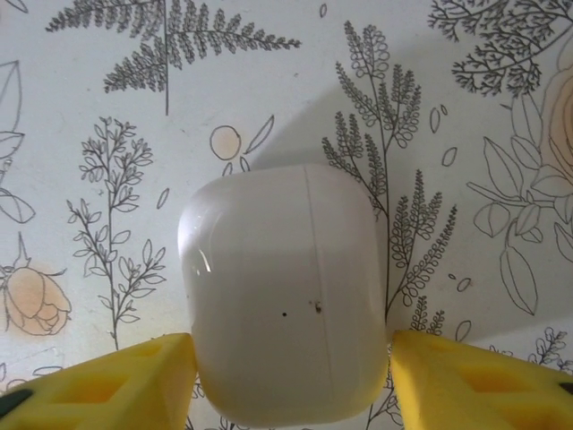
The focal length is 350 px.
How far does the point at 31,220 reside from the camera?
3.50 inches

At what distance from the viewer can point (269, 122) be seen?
89mm

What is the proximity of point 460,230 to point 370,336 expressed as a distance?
0.125ft

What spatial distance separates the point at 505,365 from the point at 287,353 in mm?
45

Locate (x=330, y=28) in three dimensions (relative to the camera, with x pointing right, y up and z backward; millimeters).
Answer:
(10, 47, -87)

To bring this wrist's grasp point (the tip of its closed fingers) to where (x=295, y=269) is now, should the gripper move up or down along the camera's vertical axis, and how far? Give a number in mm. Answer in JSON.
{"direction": "up", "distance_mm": 24}

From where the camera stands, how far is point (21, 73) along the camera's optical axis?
8.5 cm

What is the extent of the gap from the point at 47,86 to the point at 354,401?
106 mm

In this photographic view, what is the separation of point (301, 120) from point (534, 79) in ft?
0.20

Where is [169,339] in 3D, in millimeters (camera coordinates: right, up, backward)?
(-29, -30, -85)

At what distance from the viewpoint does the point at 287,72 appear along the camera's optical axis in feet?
0.29

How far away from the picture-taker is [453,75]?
89 mm

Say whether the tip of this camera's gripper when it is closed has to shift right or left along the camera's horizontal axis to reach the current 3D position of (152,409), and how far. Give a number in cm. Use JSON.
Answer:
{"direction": "left", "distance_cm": 2.7}

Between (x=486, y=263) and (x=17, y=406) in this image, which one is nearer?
(x=17, y=406)

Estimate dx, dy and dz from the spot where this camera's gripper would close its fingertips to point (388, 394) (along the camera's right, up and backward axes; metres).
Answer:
(0.026, -0.015, -0.003)

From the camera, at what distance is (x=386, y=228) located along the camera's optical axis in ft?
0.30

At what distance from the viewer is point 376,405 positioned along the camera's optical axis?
9.7 cm

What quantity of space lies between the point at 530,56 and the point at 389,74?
37 millimetres

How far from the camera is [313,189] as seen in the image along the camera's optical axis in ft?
0.26

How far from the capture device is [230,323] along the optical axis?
0.08m

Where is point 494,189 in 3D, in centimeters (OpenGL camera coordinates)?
(5.5, 0.7, -9.2)

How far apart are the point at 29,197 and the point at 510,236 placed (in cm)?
12.7

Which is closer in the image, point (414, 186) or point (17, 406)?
point (17, 406)

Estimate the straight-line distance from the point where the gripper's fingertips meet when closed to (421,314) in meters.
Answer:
0.04

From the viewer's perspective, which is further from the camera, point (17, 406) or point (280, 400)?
point (280, 400)
